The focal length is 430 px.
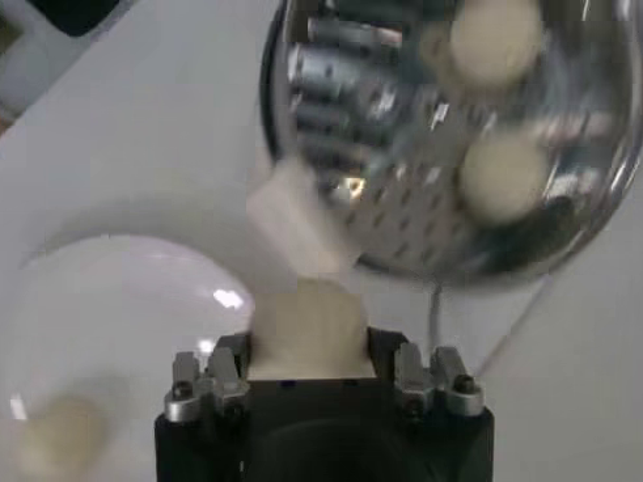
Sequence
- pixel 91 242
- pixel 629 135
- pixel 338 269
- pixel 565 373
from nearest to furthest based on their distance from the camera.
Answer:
pixel 338 269, pixel 629 135, pixel 91 242, pixel 565 373

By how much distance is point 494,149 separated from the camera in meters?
0.368

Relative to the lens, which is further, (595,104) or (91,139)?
(91,139)

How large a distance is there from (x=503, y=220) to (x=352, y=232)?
0.131 m

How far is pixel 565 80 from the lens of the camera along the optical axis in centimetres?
39.4

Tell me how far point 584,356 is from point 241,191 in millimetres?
510

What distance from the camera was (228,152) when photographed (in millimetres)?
477

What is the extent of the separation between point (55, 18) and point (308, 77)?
78.7cm

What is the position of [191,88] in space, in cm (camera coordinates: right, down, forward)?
(-14.1, -16.5, 46.3)

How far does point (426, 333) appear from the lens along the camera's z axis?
1.823ft

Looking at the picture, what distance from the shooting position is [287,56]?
339mm

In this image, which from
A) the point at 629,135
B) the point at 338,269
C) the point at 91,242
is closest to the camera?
the point at 338,269

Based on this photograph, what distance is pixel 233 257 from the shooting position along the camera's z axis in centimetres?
48.3

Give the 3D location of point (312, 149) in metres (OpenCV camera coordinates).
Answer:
(-0.008, -0.073, 0.351)

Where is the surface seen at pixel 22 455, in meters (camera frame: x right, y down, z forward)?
(-0.298, 0.214, 0.408)

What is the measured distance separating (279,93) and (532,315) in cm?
46.3

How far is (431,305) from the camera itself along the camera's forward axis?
55.6 centimetres

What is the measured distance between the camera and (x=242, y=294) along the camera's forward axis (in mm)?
462

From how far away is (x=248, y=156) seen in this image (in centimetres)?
48.3

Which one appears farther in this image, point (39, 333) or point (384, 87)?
point (39, 333)

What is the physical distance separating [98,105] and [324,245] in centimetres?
30.4

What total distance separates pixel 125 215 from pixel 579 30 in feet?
1.505

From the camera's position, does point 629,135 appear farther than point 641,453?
No
